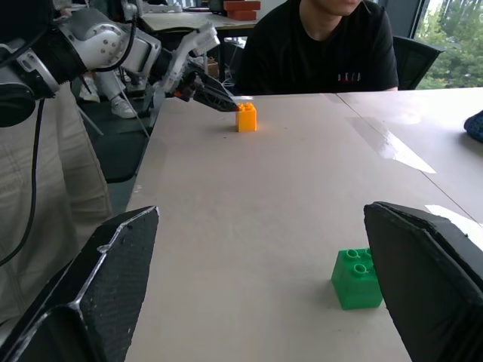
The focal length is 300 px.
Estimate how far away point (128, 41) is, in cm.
36.9
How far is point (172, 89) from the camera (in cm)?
41.6
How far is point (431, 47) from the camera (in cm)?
83.3
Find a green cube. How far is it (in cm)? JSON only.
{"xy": [356, 280], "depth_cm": 20.5}
